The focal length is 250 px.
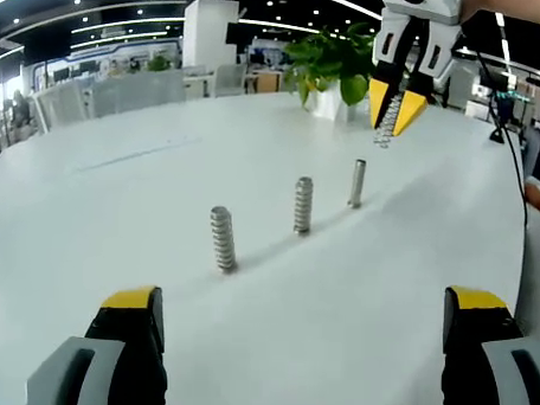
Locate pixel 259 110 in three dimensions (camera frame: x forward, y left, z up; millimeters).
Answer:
(802, 38, 306)

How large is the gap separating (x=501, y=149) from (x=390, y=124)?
0.780 metres

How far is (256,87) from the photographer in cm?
411.6

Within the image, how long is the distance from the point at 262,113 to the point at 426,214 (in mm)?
616

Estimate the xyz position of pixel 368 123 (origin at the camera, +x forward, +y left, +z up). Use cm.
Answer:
(69.1, -29.7, 23.7)

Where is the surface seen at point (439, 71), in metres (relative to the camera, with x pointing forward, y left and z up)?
(0.164, -0.151, 0.116)

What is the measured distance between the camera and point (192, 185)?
0.334 meters

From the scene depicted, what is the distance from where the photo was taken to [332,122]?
0.674 m

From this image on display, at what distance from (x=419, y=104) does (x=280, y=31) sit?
20.180ft

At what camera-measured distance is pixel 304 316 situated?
165 millimetres

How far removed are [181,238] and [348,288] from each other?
16.2 cm

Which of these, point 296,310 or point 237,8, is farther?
point 237,8

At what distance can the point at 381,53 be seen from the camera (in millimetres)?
197

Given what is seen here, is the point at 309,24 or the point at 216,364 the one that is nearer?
the point at 216,364

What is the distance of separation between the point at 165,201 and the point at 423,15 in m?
0.352

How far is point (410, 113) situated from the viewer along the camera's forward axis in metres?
0.193

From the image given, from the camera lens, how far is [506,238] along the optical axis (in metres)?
0.209

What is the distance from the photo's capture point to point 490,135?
70.1 centimetres

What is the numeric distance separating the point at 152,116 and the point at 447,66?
2.757ft

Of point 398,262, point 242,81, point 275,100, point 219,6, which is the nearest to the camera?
point 398,262

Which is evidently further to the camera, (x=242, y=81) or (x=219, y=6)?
(x=219, y=6)

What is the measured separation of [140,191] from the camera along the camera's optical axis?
320 millimetres

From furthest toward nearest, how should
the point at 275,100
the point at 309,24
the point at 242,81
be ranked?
the point at 309,24 > the point at 242,81 > the point at 275,100
